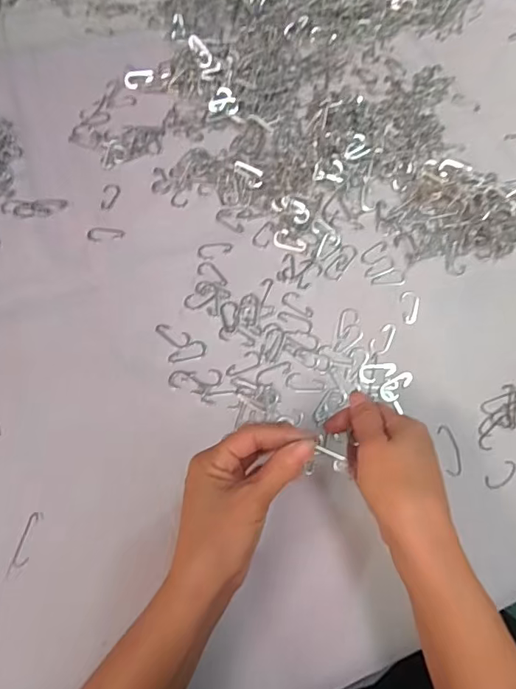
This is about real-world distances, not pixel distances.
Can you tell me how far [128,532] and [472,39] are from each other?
2.523 ft

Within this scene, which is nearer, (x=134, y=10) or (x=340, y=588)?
(x=340, y=588)

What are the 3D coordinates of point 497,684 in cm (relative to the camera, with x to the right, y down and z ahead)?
(12.0, 17.0, 24.1)

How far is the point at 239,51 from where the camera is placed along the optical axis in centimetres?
58.8

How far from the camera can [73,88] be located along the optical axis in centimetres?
58.3

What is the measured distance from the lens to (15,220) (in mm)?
500

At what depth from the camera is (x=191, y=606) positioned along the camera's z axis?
10.75 inches

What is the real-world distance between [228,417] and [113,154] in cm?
33.3

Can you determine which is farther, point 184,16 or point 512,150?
point 184,16

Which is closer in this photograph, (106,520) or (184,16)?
(106,520)

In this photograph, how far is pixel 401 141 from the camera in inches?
22.10

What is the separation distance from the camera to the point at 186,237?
50.7 centimetres

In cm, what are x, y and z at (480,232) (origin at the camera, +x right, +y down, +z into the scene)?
(23.7, -11.9, 50.9)

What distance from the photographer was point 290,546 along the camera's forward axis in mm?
380

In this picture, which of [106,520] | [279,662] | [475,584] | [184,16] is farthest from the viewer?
[184,16]

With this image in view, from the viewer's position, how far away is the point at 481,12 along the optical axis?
2.308 ft

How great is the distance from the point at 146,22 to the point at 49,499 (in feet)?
2.019

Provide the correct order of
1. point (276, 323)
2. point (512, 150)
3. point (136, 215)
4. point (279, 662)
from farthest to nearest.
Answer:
1. point (512, 150)
2. point (136, 215)
3. point (276, 323)
4. point (279, 662)

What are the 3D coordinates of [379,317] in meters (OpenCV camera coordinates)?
(0.121, -0.027, 0.477)

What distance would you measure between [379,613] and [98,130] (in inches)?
22.37

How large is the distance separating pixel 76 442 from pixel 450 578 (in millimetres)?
299

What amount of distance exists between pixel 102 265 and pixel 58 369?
121 mm

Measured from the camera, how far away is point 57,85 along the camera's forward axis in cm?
58.5
